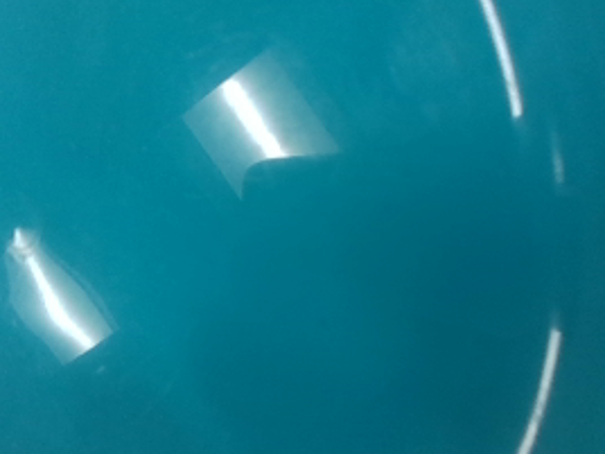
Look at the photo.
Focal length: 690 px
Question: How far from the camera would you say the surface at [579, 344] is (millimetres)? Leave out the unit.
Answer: 78

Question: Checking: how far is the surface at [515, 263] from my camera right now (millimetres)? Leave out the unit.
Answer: 81

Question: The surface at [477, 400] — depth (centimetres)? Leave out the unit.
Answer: 8.5

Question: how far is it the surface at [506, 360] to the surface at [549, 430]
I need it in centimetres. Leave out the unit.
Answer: 0.9

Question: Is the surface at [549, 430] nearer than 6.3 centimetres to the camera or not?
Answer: No.

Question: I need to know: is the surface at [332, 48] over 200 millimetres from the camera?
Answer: No.

